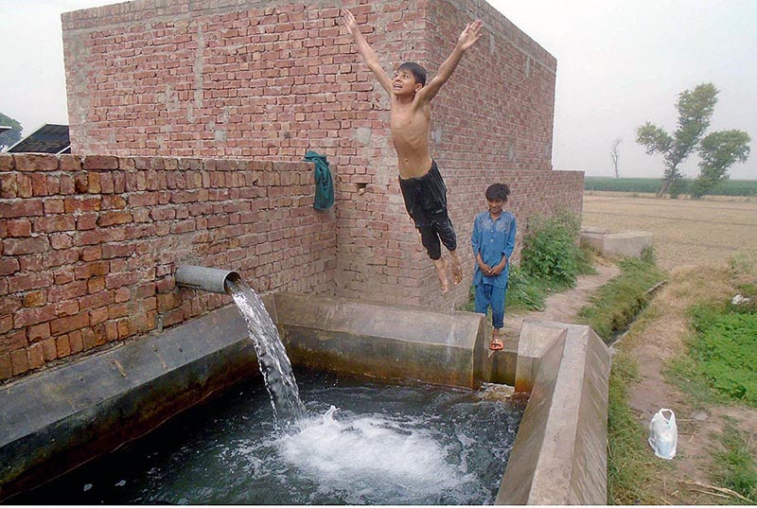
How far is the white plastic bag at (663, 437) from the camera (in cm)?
341.0
